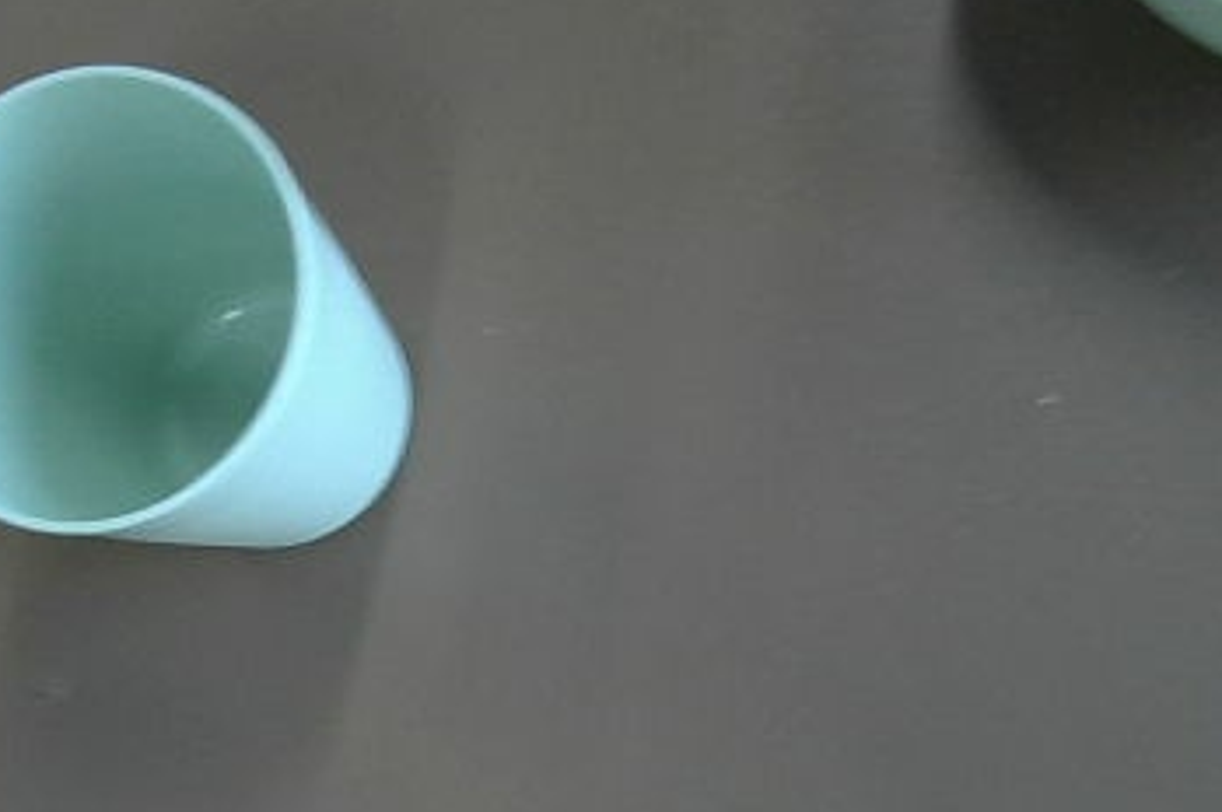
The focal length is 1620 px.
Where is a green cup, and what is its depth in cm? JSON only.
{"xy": [127, 337], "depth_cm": 33.0}
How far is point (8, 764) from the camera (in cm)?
33.9
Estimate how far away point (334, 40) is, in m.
0.350
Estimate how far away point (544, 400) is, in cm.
32.7
